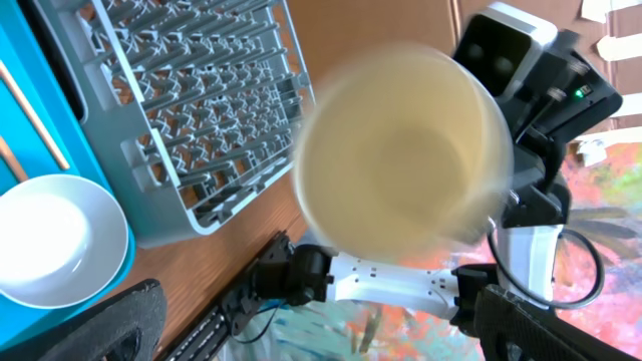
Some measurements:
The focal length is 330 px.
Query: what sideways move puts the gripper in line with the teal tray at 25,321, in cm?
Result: Left 27.0 cm.
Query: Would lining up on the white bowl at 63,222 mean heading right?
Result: Nope.
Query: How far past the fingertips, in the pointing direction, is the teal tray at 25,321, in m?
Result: 0.137 m.
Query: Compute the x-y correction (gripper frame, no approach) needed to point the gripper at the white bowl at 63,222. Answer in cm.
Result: Left 26.2 cm, down 10.9 cm.
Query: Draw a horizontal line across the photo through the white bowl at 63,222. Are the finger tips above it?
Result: Nope.
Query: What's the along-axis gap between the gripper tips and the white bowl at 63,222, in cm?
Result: 20.5 cm.
